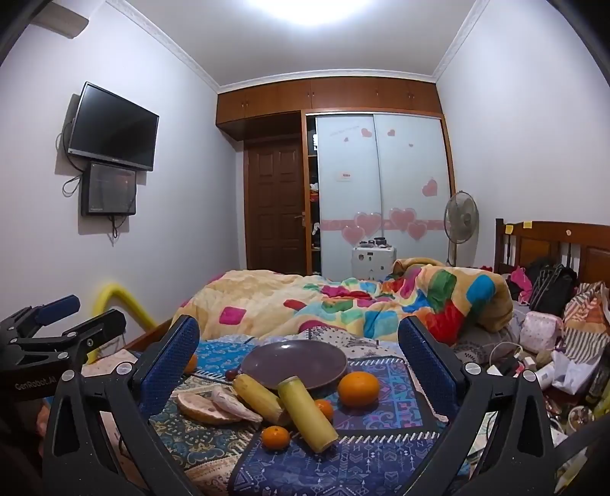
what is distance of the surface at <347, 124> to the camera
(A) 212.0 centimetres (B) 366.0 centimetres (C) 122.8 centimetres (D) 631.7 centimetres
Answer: A
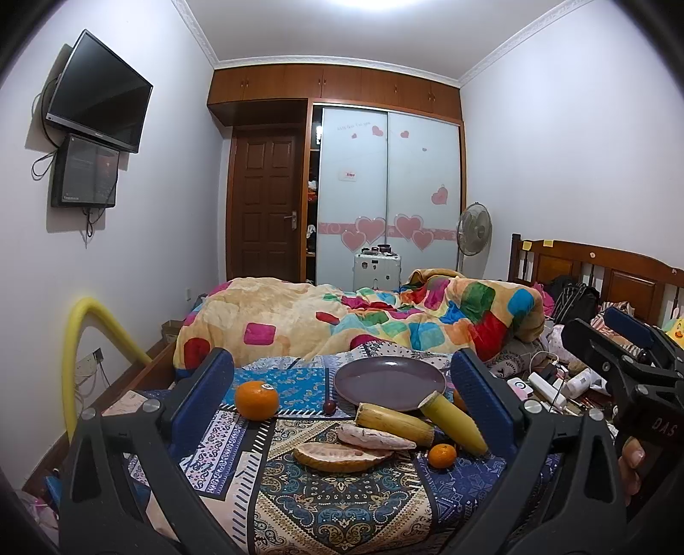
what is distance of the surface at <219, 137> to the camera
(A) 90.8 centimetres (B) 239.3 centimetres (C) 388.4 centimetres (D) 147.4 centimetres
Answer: B
